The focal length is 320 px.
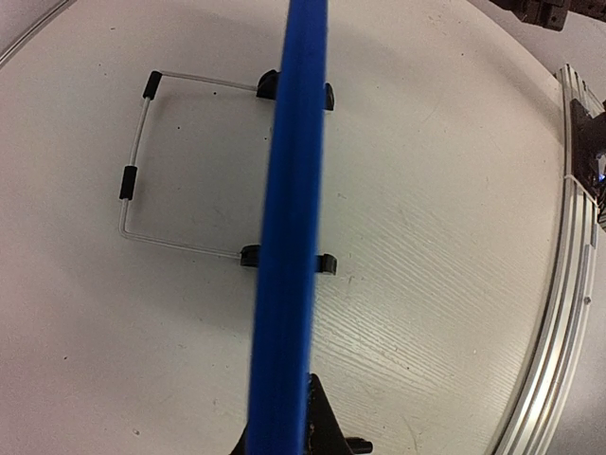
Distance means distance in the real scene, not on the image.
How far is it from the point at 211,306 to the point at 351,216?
0.455ft

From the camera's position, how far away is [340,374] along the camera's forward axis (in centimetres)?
23.9

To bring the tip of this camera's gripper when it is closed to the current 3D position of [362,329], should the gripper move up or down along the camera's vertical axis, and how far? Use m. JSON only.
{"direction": "down", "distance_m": 0.037}

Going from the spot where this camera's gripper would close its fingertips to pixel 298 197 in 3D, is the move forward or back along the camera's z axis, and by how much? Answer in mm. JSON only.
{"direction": "back", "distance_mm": 43}

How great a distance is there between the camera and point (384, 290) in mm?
265

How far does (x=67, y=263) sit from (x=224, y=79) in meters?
0.220

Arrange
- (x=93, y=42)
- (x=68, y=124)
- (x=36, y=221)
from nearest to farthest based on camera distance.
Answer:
(x=36, y=221)
(x=68, y=124)
(x=93, y=42)

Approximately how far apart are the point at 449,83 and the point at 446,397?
1.184 feet

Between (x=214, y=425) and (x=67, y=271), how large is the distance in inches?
6.66

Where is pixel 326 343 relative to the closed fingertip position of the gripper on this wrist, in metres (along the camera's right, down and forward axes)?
(0.025, 0.045, 0.150)

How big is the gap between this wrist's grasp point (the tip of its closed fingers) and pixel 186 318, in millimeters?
159

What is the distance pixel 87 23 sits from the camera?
0.911 feet

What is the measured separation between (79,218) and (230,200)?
0.434 ft

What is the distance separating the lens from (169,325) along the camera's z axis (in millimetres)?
224

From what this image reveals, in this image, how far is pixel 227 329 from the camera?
232mm

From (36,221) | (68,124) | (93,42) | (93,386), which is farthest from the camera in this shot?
(93,42)

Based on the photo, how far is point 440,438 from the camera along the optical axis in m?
0.238

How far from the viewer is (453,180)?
312mm

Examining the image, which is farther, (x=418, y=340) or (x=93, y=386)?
(x=418, y=340)

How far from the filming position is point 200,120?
0.272m

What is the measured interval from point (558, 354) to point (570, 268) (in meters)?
0.114

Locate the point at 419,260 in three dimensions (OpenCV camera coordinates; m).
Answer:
(0.115, 0.035, 0.280)

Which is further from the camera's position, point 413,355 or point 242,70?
point 242,70

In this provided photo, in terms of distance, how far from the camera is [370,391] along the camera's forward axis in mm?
240

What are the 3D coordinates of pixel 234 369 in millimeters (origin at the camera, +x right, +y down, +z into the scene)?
(-46, 112, 225)

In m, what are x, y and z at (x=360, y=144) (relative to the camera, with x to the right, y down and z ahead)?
(0.062, -0.074, 0.298)
